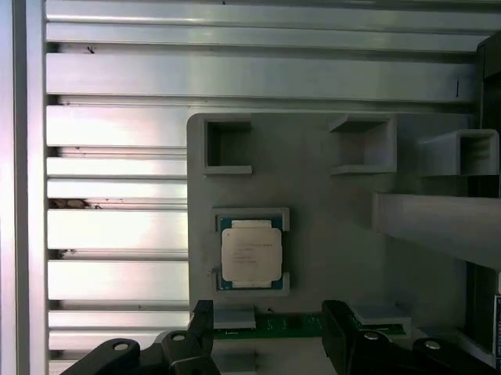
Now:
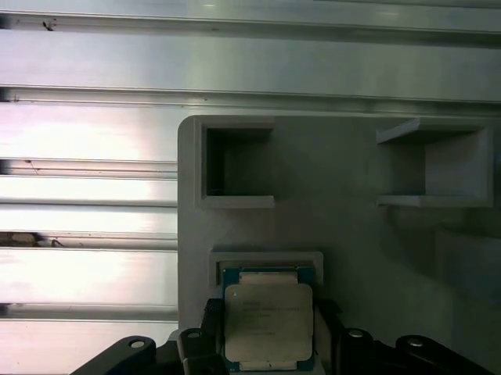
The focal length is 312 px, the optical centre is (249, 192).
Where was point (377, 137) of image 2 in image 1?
[329, 126]
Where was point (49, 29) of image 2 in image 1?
[91, 52]
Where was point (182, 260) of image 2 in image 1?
[191, 214]
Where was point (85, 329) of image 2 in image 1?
[120, 268]
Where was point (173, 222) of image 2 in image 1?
[183, 189]
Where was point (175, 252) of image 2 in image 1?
[185, 211]
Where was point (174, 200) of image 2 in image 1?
[184, 174]
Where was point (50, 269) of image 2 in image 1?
[94, 225]
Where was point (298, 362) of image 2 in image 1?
[272, 282]
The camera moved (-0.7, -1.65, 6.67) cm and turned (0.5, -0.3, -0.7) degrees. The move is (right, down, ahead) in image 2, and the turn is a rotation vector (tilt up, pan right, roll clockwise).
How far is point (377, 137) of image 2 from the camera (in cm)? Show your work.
In image 1: (329, 126)
Lens distortion: small
Without the rotation = (329, 126) rotated by (-0.5, 0.3, 0.7) degrees = (331, 130)
Shift in x = 331 - 377 = -46 px
Pixels from centre = 331 - 249 = 82 px
Depth = (focal length · move right - pixels from centre · move ahead) / shift = (312 · (-0.7) - 82 · 6.67) / (-46) = (-218.4 - 546.94) / (-46) = -765.34 / (-46) = 16.6 cm
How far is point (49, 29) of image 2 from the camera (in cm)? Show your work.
In image 1: (91, 52)
Lens distortion: small
Without the rotation = (91, 52) rotated by (-0.5, 0.3, 0.7) degrees = (95, 54)
Shift in x = 95 - 49 = 46 px
Pixels from centre = 95 - 249 = -154 px
Depth = (focal length · move right - pixels from centre · move ahead) / shift = (312 · (-0.7) - (-154) · 6.67) / 46 = (-218.4 - (-1027.18)) / 46 = 808.78 / 46 = 17.6 cm
